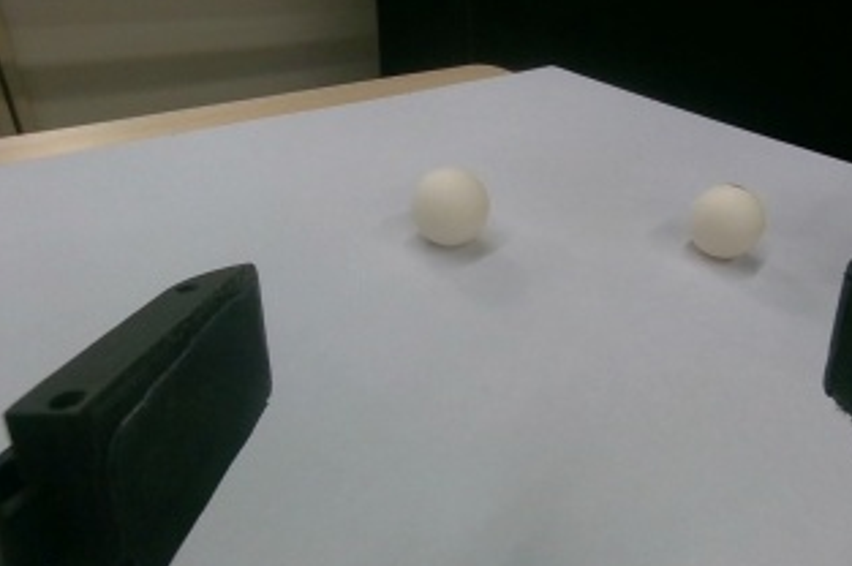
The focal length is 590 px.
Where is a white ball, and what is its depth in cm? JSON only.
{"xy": [453, 205], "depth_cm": 28.7}
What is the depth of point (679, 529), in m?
0.18
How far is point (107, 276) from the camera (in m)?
0.26
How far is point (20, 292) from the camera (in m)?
0.24
